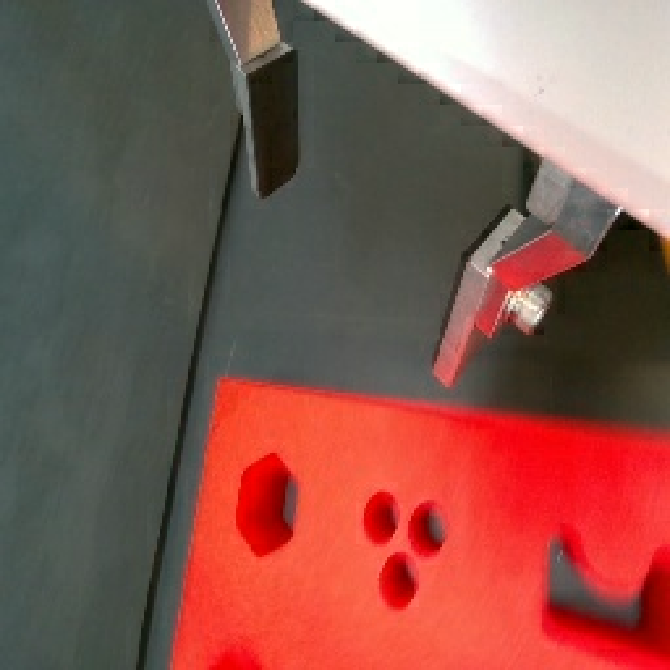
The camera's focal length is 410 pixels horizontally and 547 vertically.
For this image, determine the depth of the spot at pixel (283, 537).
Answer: That's 0.222m.
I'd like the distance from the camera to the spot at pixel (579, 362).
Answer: Around 0.204m.
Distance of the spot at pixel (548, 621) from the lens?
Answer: Around 0.157m.
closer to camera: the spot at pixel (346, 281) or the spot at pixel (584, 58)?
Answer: That's the spot at pixel (584, 58).
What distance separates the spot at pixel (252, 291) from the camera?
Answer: That's 0.290m.
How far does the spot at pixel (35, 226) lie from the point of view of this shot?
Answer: I'd say 0.253m.
